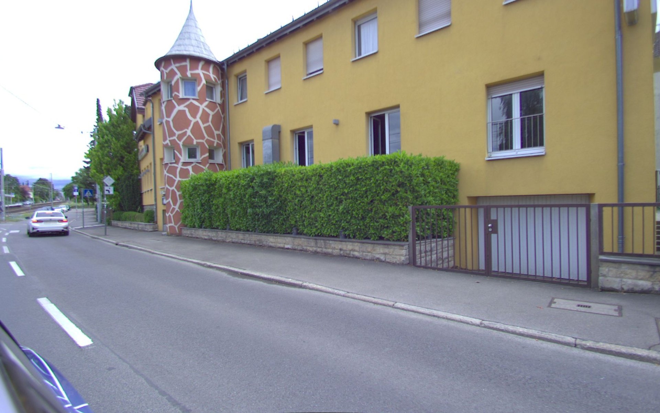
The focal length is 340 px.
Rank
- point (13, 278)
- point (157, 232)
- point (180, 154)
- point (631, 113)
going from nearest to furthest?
point (631, 113) < point (13, 278) < point (180, 154) < point (157, 232)

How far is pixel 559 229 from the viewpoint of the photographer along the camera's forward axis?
854 cm

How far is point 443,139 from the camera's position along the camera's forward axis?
9.87 m

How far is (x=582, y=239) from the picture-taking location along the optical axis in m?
8.23

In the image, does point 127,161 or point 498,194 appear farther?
point 127,161

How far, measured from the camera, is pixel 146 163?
74.5 feet

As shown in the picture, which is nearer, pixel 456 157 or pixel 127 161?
pixel 456 157

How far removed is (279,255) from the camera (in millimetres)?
10005

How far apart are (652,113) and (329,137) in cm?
870

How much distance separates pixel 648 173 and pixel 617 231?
128cm

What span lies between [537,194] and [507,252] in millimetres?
1801

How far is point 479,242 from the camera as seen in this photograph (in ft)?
32.0

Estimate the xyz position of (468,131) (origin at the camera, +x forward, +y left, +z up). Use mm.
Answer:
(9376, -3921, 1967)

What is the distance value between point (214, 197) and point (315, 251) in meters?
5.89

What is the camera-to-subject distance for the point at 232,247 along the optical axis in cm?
1209

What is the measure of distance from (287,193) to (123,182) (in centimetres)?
1976

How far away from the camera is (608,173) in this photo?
292 inches

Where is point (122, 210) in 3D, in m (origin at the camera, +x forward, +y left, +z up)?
(26.46, 15.59, -0.35)

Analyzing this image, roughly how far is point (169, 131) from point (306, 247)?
1014 cm

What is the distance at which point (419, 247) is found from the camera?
8063 millimetres

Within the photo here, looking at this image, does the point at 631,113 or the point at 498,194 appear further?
the point at 498,194

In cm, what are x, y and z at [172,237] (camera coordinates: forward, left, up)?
(1624, 721, -150)

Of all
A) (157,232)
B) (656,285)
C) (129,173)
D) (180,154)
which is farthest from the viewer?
(129,173)
